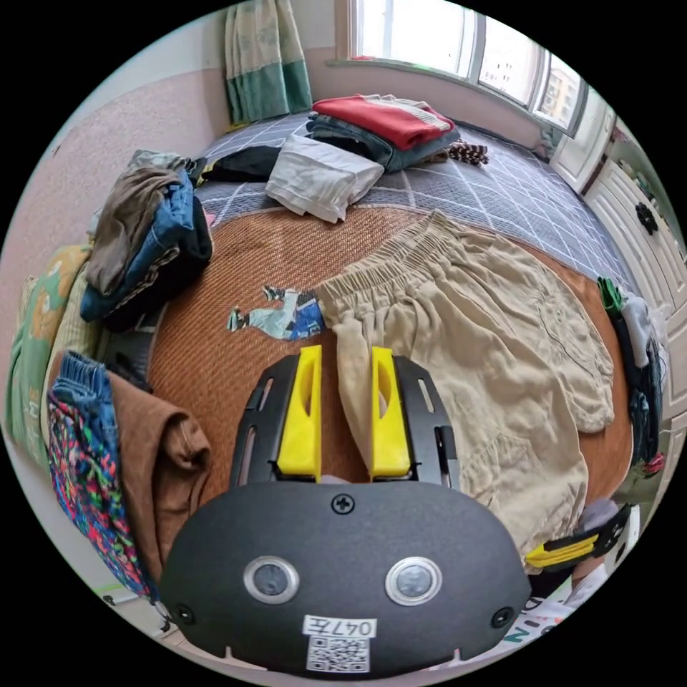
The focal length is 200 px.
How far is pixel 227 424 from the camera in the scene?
211mm

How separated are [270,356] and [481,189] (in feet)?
2.514

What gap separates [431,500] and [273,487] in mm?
47

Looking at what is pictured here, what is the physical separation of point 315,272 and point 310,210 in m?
0.150

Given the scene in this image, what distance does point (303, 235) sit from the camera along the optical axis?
320mm

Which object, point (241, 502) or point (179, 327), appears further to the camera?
point (179, 327)

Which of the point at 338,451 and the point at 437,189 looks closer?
the point at 338,451

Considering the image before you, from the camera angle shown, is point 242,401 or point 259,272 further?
point 259,272

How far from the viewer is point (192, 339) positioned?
24.9cm

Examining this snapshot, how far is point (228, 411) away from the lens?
0.217 meters

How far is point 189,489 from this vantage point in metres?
0.171

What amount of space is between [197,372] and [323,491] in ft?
0.889

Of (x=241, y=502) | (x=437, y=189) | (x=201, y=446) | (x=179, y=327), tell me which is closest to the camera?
(x=241, y=502)

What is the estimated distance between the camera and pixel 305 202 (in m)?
0.325

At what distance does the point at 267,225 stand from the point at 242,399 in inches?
12.58

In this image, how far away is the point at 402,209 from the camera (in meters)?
0.348

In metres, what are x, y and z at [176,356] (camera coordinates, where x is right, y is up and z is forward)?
(-0.259, -0.010, 0.241)

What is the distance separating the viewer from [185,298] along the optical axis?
0.904 feet

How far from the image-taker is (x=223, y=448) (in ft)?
0.662

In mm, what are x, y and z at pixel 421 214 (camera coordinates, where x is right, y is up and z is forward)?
(158, 282, 348)

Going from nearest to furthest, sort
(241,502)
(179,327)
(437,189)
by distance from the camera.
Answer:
1. (241,502)
2. (179,327)
3. (437,189)

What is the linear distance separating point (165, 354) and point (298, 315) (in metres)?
0.229

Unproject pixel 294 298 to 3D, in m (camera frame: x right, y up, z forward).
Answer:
(-0.075, 0.074, 0.279)
